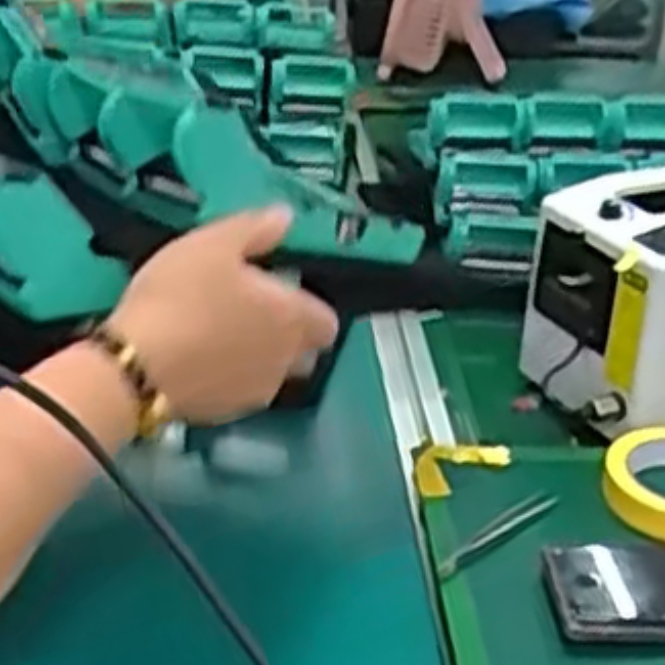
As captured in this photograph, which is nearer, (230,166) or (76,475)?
(76,475)

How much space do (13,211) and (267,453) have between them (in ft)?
1.16

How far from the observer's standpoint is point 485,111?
112.5cm

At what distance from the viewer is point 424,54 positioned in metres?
1.62

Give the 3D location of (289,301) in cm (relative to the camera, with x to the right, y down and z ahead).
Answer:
(-2.0, -1.4, 61.1)

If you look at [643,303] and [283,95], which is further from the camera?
[283,95]

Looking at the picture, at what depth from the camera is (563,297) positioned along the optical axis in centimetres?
88.8

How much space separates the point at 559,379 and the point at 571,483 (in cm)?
11.7

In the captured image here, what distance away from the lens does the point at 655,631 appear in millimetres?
644

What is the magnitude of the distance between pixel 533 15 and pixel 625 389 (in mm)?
1057

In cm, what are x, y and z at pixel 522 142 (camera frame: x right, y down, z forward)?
(16.7, -16.6, 113.8)

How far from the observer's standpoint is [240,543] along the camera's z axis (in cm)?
81.6

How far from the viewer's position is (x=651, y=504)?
0.76 meters

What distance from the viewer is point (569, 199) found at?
35.66 inches

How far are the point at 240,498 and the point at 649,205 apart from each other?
0.35 metres

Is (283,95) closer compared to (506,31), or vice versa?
(283,95)

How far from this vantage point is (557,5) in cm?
182.2

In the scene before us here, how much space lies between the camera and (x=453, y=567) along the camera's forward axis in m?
0.70

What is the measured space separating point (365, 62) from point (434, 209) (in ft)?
1.96

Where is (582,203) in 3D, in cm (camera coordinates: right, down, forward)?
(17.3, -8.9, 89.8)

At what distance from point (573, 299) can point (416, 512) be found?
0.20 m

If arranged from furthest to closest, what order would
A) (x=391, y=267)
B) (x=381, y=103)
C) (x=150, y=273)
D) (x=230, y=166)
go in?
(x=381, y=103) → (x=391, y=267) → (x=230, y=166) → (x=150, y=273)

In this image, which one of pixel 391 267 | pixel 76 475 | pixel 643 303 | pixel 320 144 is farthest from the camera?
pixel 320 144
